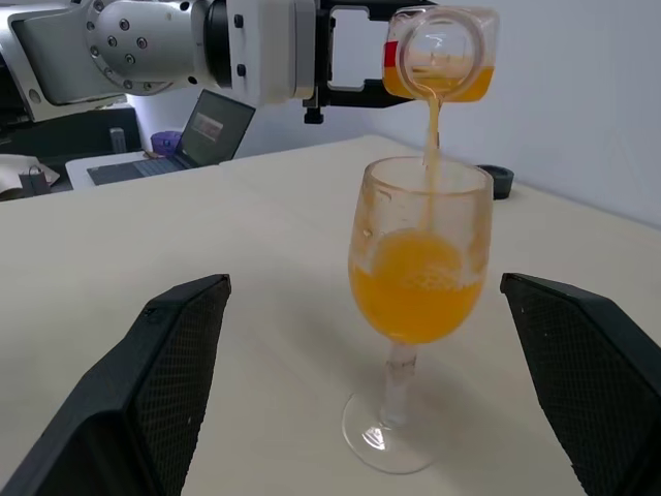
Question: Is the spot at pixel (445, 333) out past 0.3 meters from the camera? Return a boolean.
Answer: False

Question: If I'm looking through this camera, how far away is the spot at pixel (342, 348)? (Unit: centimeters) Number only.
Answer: 32.3

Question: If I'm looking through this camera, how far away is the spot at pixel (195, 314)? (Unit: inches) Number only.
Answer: 3.1

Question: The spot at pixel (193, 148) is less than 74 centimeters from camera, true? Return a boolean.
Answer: False

